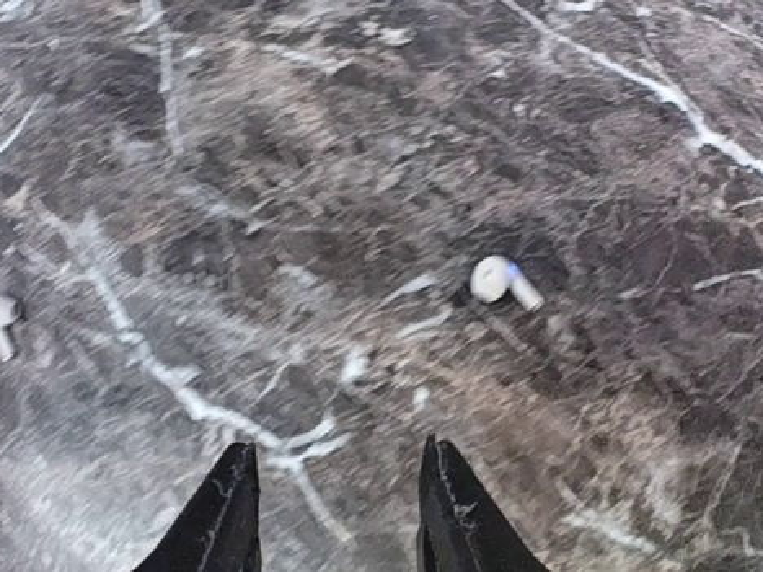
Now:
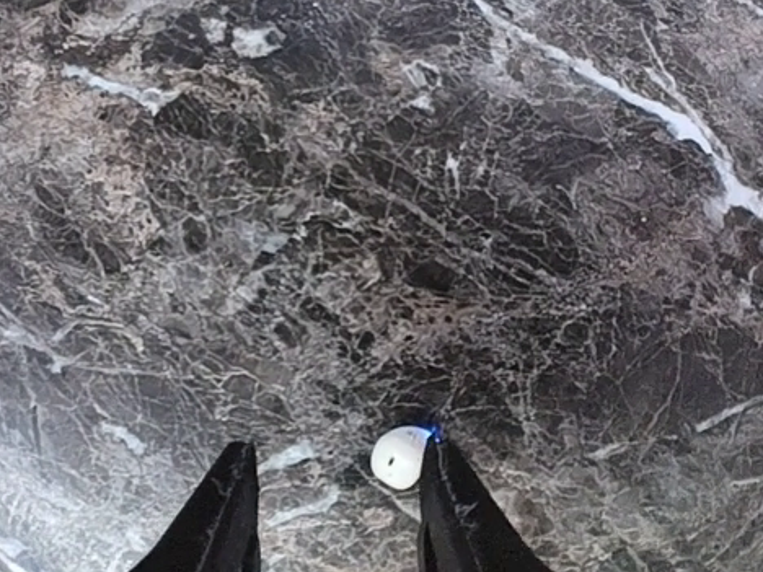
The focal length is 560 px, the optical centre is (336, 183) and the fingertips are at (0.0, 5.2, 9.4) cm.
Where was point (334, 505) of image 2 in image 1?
[446, 320]
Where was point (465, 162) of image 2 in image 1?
[526, 107]
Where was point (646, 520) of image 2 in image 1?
[665, 352]
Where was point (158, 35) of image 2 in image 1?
[332, 29]
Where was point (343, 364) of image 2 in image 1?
[453, 222]
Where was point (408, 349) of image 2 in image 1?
[495, 214]
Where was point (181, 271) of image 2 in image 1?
[349, 165]
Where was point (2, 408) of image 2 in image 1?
[200, 261]
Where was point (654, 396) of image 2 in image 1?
[659, 259]
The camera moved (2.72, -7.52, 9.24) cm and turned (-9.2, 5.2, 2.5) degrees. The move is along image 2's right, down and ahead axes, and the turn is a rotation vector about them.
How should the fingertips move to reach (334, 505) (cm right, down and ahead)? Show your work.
Same point in image 1: (446, 320)
Lens distortion: too large to triangulate
Estimated depth ≈ 14.5 cm
Right of the camera ≈ -0.1 cm
Down from the camera ≈ 9.4 cm
Offset = (right, down, depth) − fingertips = (-0.1, 9.4, 14.5) − (0.0, 5.2, 9.4) = (-0.1, 4.2, 5.1) cm
Between the fingers? no
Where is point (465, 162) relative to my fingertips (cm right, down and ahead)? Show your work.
Same point in image 1: (526, 107)
Lens distortion: small
With the camera's turn undone = (526, 107) rotated by (9.2, -5.2, -2.5) degrees = (471, 8)
Shift in y = 8 − 162 = -154 px
Pixels from centre = 8 − 183 = -175 px
Depth = (focal length × move down − pixels from centre × move ahead) / shift = (560 × (-7.52) − (-175) × 9.24) / (-154) = (-4211.2 − (-1617)) / (-154) = -2594.2 / (-154) = 16.8 cm
Right of the camera = (x − centre x) × depth / focal length = (465 − 336) × 16.8 / 560 = 3.9 cm
Down from the camera = (y − centre y) × depth / focal length = (162 − 183) × 16.8 / 560 = -0.6 cm
Offset = (right, down, depth) − fingertips = (3.9, -0.6, 16.8) − (0.0, 5.2, 9.4) = (3.9, -5.8, 7.4) cm
Between the fingers? no
